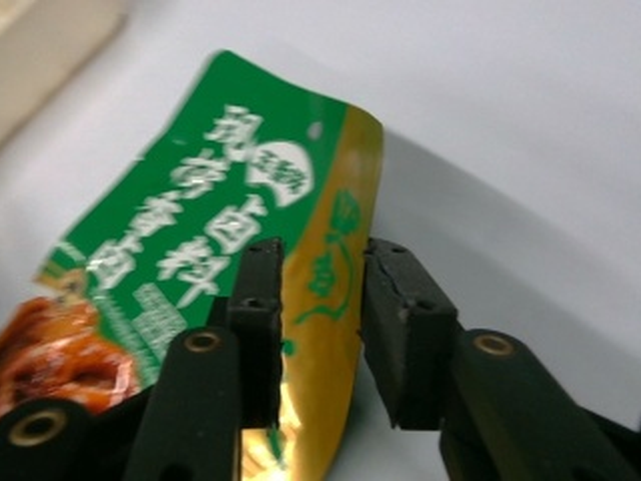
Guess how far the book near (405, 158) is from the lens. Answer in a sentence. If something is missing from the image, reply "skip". skip
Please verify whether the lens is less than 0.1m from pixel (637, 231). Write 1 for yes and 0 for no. 0
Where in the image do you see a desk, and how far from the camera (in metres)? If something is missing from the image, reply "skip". (555, 121), 0.167m
